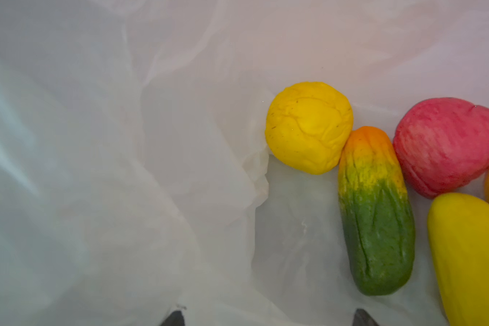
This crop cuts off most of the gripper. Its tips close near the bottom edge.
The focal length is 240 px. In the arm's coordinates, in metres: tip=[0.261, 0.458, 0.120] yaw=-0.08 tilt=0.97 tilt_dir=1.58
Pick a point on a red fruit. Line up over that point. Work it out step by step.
Red fruit: pixel (454, 136)
Spot straight below the gripper: (282, 324)
Error right in the picture ≈ 0.120 m
Error up in the picture ≈ 0.099 m
Picture right, in the arm's axes = (cos(yaw), sin(yaw)) = (cos(-0.08), sin(-0.08)) = (0.997, -0.080)
Picture up, in the arm's axes = (-sin(yaw), cos(yaw)) = (0.080, 0.997)
Move = error right × picture right + error up × picture up = 0.120 × (0.997, -0.080) + 0.099 × (0.080, 0.997) = (0.128, 0.089) m
Target = tip + move = (0.261, 0.458) + (0.128, 0.089) = (0.389, 0.547) m
Length of the move = √(0.128² + 0.089²) = 0.156 m
Lined up before the move (within 0.02 m)? 0.156 ≥ 0.02, so no
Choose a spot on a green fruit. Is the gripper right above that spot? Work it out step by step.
Green fruit: pixel (374, 204)
Spot straight below the gripper: (282, 324)
Error right in the picture ≈ 0.071 m
Error up in the picture ≈ 0.070 m
Picture right, in the arm's axes = (cos(yaw), sin(yaw)) = (cos(-0.08), sin(-0.08)) = (0.997, -0.080)
Picture up, in the arm's axes = (-sin(yaw), cos(yaw)) = (0.080, 0.997)
Move = error right × picture right + error up × picture up = 0.071 × (0.997, -0.080) + 0.070 × (0.080, 0.997) = (0.076, 0.064) m
Target = tip + move = (0.261, 0.458) + (0.076, 0.064) = (0.337, 0.522) m
Length of the move = √(0.076² + 0.064²) = 0.099 m
Lined up (within 0.02 m)? 0.099 ≥ 0.02, so no
